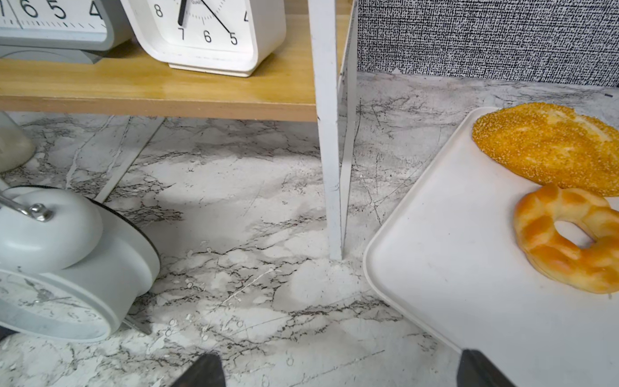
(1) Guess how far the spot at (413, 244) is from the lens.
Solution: 0.285 m.
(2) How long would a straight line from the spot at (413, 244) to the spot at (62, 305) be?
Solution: 0.295 m.
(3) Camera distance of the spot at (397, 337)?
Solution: 0.236 m.
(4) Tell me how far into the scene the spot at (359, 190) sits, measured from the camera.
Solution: 0.343 m.
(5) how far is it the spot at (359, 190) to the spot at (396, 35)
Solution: 0.291 m.
